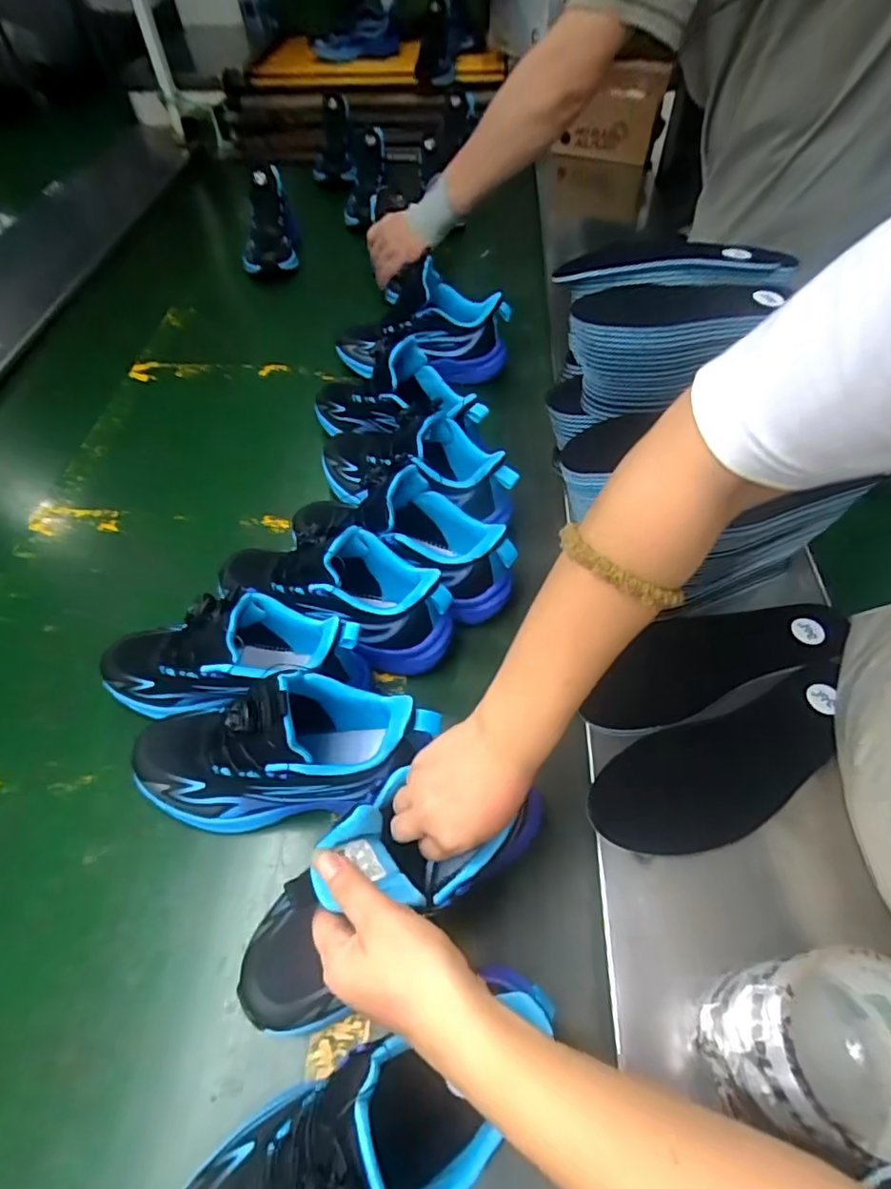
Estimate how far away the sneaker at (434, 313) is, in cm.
75.9
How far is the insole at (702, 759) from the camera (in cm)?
44.9
